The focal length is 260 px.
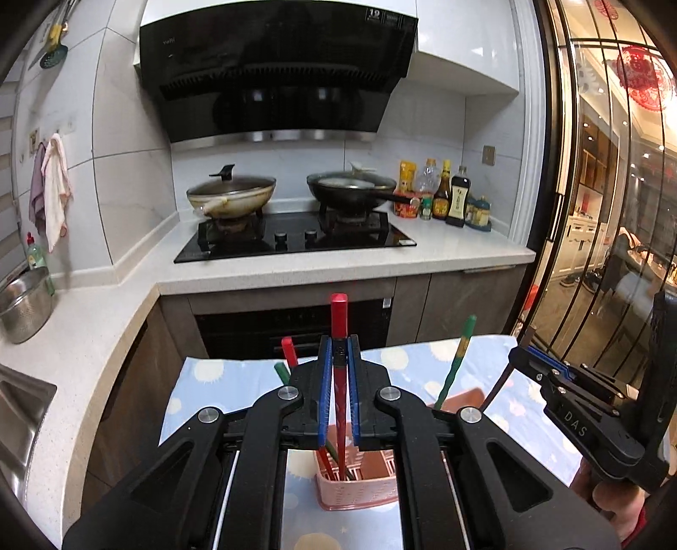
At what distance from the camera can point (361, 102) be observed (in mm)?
853

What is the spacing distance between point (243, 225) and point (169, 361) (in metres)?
0.514

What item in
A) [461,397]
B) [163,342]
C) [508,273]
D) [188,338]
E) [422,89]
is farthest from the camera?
[422,89]

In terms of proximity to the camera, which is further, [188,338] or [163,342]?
[188,338]

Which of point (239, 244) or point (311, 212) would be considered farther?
point (311, 212)

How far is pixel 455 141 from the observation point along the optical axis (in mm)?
1152

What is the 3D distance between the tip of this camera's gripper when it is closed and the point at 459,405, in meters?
0.210

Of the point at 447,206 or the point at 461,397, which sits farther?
the point at 447,206

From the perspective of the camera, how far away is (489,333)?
102.1 cm

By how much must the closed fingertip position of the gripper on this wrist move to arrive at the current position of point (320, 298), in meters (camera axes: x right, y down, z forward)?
(-0.049, 0.031, 0.581)

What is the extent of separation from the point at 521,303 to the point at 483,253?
434mm

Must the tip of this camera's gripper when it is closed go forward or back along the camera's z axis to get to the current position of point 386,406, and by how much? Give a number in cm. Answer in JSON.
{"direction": "back", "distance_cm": 5.6}

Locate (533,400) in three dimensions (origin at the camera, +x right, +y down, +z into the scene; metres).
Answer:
(0.369, 0.237, 0.349)

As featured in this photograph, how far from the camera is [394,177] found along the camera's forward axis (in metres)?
1.186

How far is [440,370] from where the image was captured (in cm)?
43.4

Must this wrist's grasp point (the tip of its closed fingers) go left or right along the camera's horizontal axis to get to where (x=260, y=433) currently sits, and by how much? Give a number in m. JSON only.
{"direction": "left", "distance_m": 0.022}

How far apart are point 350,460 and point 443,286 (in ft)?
2.185

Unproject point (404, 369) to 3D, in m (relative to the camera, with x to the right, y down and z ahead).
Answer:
(0.118, 0.169, 0.436)

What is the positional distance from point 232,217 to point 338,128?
0.563m

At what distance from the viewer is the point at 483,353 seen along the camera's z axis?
0.469 m

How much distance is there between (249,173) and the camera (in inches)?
40.54

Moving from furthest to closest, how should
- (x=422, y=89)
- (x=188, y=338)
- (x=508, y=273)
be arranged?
1. (x=422, y=89)
2. (x=508, y=273)
3. (x=188, y=338)

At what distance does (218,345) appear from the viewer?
72.1 centimetres

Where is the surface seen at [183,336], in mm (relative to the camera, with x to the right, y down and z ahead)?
(-468, 184, 671)

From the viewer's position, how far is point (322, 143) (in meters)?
1.039

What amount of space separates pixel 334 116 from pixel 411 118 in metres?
0.419

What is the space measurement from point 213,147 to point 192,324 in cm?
75.3
